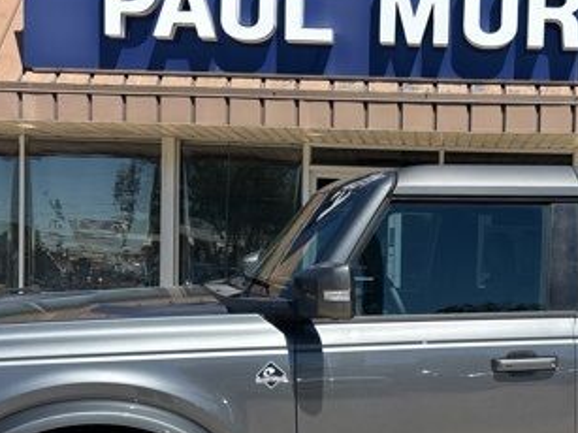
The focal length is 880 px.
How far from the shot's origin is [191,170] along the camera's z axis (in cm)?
975

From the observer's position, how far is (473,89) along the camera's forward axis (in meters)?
8.04

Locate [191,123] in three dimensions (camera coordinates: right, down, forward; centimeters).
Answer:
(-84, -81, 804)

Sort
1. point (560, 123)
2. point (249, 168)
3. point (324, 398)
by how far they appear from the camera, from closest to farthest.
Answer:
1. point (324, 398)
2. point (560, 123)
3. point (249, 168)

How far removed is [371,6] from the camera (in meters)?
8.36

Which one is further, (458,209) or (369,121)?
(369,121)

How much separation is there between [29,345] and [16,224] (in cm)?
695

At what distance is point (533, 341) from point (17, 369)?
196 cm

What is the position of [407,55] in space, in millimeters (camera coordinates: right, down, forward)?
(1106, -1488, 8252)

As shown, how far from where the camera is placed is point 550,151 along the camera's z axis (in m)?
9.40

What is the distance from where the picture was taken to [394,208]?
141 inches

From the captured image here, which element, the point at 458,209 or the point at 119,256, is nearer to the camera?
the point at 458,209

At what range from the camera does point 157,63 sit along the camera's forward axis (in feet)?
28.0

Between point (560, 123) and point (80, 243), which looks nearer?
point (560, 123)

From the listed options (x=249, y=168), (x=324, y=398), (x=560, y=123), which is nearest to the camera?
(x=324, y=398)

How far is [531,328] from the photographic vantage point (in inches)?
137

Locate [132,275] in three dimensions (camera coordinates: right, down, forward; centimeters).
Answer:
(-167, 66, 983)

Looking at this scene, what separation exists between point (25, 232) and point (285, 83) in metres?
3.53

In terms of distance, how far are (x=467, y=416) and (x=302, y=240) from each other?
113 cm

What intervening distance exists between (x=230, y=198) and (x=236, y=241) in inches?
18.5

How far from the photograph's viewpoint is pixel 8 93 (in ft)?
26.9

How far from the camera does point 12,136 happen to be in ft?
32.7

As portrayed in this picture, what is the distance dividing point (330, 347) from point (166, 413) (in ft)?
2.14
